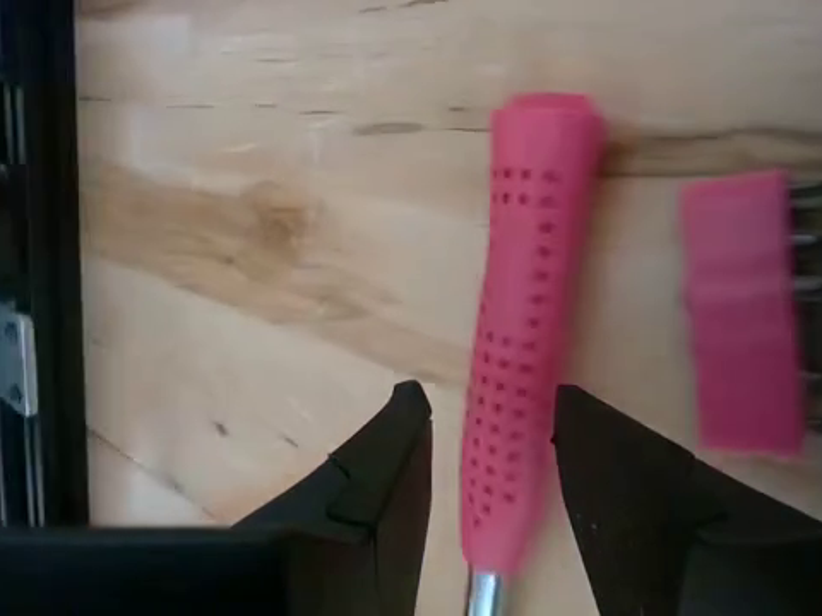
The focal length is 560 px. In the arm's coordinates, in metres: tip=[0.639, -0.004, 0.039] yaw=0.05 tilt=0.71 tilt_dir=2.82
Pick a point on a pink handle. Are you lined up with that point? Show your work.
Pink handle: pixel (521, 325)
Where the gripper would land if lowered straight down: (534, 398)
Error right in the image ≈ -0.003 m
Error up in the image ≈ 0.016 m
Image right, in the arm's axes = (cos(yaw), sin(yaw)) = (cos(0.05), sin(0.05)) = (0.999, 0.050)
Image up, in the arm's axes = (-sin(yaw), cos(yaw)) = (-0.050, 0.999)
Move = error right × image right + error up × image up = -0.003 × (0.999, 0.050) + 0.016 × (-0.050, 0.999) = (-0.004, 0.016) m
New position = tip + move = (0.639, -0.004) + (-0.004, 0.016) = (0.635, 0.012) m
Distance to move = √((-0.004)² + 0.016²) = 0.016 m
Lined up (within 0.02 m)? 0.016 < 0.02, so yes
